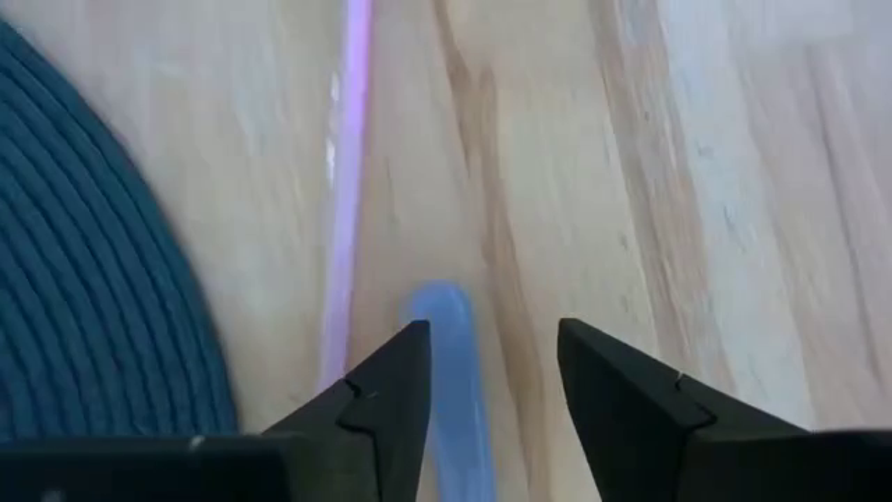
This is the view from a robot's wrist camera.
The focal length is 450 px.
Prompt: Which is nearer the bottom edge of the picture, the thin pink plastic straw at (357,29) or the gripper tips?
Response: the gripper tips

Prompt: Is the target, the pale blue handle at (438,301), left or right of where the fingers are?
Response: left

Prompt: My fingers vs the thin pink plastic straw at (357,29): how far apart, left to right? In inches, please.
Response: 1.4 inches to the left

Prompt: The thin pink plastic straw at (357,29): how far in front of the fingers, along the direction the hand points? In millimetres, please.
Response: around 42 millimetres

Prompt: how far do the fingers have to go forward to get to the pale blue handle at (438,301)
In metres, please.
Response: around 0.015 metres

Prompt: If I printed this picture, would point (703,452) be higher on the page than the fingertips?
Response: no

